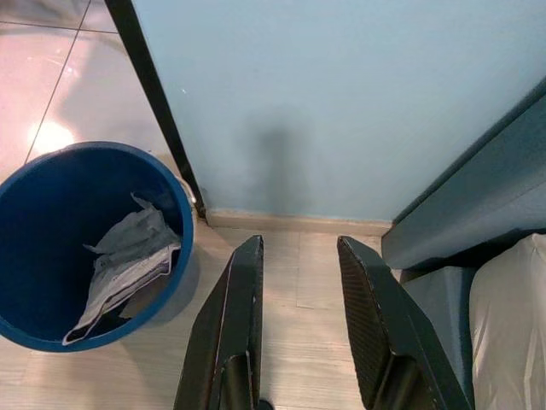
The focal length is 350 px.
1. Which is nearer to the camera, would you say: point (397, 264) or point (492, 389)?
Point (492, 389)
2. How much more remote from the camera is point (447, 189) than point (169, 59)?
18.4 cm
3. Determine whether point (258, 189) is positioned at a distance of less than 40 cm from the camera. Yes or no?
No
